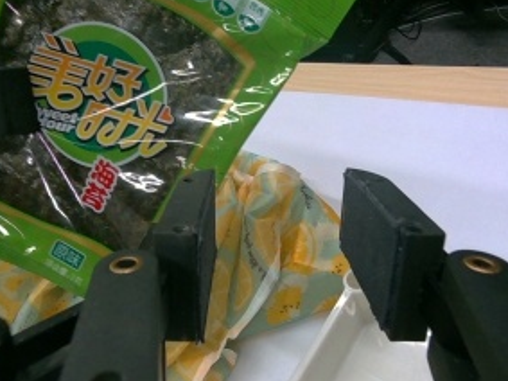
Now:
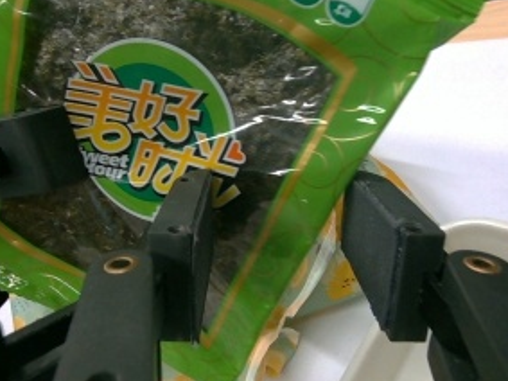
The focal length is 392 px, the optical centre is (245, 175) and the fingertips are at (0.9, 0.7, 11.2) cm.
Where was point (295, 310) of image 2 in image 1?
[238, 331]
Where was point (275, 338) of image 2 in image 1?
[217, 359]
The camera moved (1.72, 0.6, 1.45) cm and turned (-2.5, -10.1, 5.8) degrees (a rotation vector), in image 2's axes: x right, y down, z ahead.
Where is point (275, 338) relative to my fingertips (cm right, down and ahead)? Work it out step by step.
Same point in image 1: (217, 359)
Lens distortion: small
Without the rotation = (217, 359) rotated by (2.5, 10.1, -5.8) degrees = (304, 338)
Parallax in x = 304 - 275 = 29 px
Pixels from centre = 304 - 245 = 59 px
Depth = (focal length × move right - pixels from centre × move ahead) / parallax = (392 × 1.72 - 59 × 1.45) / 29 = (674.24 - 85.55) / 29 = 588.69 / 29 = 20.3 cm
Right of the camera = (x - centre x) × depth / focal length = (275 - 245) × 20.3 / 392 = 1.6 cm
Down from the camera = (y - centre y) × depth / focal length = (338 - 175) × 20.3 / 392 = 8.4 cm
From the fingertips = (right, down, depth) - fingertips = (1.6, 8.4, 20.3) - (0.9, 0.7, 11.2) = (0.7, 7.7, 9.1) cm
Between the fingers? no
